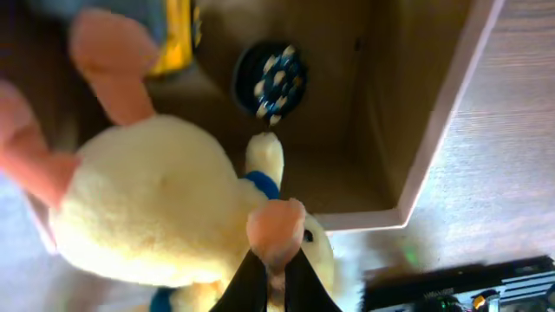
Checking: how far is the yellow truck located at x=178, y=35 from my camera right now?
a: 148 mm
b: 103 mm

a

Roughly how far is the black round toy located at x=270, y=79 from the yellow truck located at x=178, y=35 in the actual scene?
a: 117 mm
b: 59 mm

b

Can you tell how far the black round toy located at x=270, y=79 is from the camera?
a: 178 mm
b: 376 mm
c: 122 mm
d: 259 mm

a

Not the length, the width: how wide is the black round toy located at x=270, y=79?
a: 84 mm
b: 27 mm
c: 16 mm
d: 48 mm

d

